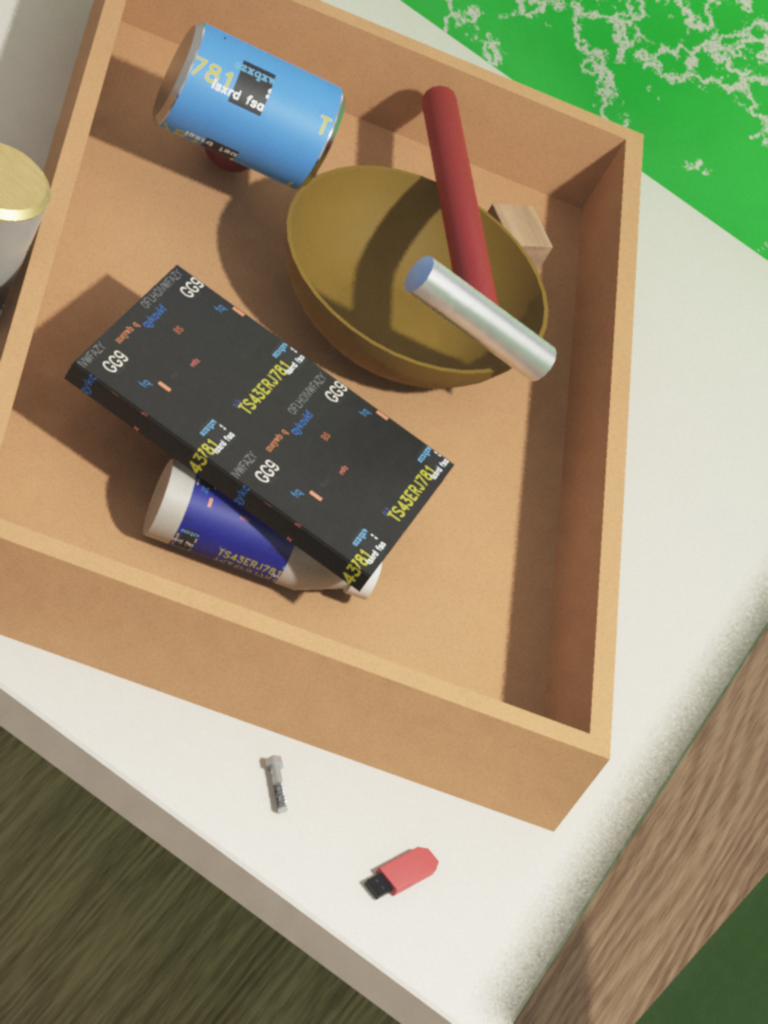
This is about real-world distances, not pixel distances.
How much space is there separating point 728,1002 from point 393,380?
23.81 inches

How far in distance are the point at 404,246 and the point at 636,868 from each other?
1.190 metres

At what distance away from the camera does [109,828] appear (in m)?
2.775

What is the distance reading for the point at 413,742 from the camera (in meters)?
1.681

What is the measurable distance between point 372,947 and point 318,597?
0.248 meters

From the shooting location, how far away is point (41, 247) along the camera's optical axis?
1.763 metres

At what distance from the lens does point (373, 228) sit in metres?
1.988

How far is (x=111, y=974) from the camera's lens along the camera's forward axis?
2666mm

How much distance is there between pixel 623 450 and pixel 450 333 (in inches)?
6.97

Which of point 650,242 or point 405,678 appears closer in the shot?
point 405,678

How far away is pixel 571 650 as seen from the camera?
69.83 inches

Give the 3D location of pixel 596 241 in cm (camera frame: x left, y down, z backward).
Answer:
(-15.1, -19.3, -206.6)

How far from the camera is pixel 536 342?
6.101ft

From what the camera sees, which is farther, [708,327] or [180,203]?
[708,327]

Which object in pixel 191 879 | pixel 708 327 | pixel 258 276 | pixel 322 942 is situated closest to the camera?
pixel 322 942

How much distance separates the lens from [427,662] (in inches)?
69.67

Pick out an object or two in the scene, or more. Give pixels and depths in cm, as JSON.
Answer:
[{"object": "book", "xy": [262, 424], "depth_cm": 175.6}, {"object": "USB stick", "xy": [402, 872], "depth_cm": 164.6}]

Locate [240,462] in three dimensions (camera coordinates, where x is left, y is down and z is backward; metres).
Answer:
(0.085, -0.029, -1.720)
